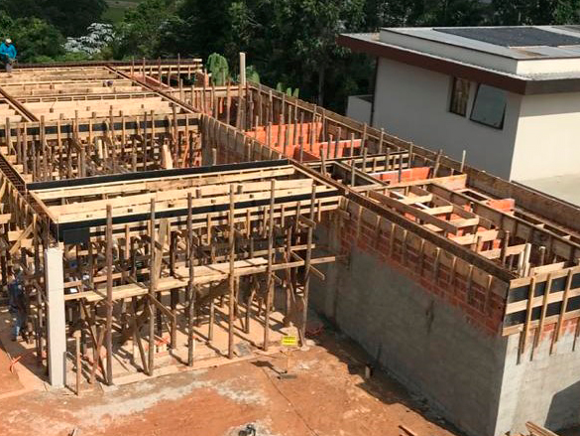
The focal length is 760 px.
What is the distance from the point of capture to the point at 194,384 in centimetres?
1545

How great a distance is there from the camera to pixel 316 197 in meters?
17.2

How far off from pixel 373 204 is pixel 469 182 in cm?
396

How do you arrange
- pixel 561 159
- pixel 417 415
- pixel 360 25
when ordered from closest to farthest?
pixel 417 415
pixel 561 159
pixel 360 25

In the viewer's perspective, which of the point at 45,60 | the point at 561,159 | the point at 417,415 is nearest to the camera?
the point at 417,415

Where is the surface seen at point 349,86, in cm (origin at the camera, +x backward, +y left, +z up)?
(-4188, -329, 723)

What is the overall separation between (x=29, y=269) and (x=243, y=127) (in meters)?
13.1

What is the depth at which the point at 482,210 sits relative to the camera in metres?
16.9

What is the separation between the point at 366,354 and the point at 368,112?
567 inches

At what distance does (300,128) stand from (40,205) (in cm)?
1093

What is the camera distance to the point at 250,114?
2751 centimetres

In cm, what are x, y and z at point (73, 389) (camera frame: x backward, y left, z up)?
(-1505, 422, -335)

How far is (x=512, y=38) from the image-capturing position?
88.4ft

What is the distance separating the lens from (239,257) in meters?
17.6

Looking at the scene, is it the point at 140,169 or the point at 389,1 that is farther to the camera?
the point at 389,1

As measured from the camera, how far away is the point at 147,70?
32.5 m

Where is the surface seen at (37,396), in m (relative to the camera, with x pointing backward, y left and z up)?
(-14.77, 4.84, -3.42)

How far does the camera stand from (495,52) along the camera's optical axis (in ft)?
77.1

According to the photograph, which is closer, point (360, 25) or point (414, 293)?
point (414, 293)

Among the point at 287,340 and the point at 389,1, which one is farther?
the point at 389,1

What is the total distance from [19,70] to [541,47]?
1950cm

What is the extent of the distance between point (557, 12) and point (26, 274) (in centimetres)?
3293

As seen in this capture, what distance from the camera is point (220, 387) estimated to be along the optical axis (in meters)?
15.4
